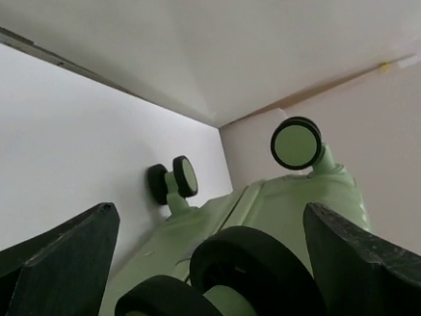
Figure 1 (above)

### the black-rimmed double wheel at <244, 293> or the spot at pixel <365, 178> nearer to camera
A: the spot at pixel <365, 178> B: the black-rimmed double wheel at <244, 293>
B: the black-rimmed double wheel at <244, 293>

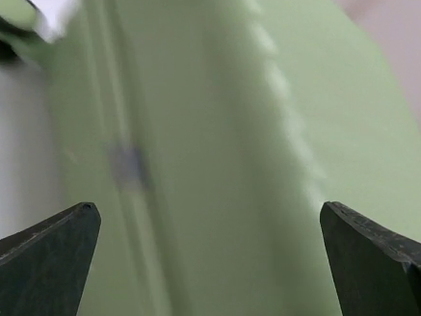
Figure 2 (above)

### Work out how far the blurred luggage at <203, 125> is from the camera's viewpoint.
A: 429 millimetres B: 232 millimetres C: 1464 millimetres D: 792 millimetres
B: 232 millimetres

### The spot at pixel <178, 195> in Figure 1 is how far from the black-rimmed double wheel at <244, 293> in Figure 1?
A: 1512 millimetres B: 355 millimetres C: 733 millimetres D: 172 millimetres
B: 355 millimetres

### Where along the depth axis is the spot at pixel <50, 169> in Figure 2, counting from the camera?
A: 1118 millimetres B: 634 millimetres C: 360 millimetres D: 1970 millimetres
C: 360 millimetres

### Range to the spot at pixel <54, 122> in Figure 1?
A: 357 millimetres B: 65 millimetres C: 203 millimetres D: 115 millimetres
A: 357 millimetres

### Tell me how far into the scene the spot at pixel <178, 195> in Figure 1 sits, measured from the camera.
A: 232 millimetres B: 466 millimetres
B: 466 millimetres

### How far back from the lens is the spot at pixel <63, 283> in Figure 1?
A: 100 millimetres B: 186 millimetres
A: 100 millimetres

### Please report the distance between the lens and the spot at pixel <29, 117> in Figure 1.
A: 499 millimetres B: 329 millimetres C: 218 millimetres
B: 329 millimetres

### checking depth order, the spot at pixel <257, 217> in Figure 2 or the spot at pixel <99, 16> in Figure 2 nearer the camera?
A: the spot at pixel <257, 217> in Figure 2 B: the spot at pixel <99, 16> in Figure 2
A: the spot at pixel <257, 217> in Figure 2

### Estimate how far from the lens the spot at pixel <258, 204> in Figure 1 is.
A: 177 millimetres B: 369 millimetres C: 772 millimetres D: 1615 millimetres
B: 369 millimetres

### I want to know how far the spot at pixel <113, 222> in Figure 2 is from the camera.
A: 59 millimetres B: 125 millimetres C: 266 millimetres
C: 266 millimetres

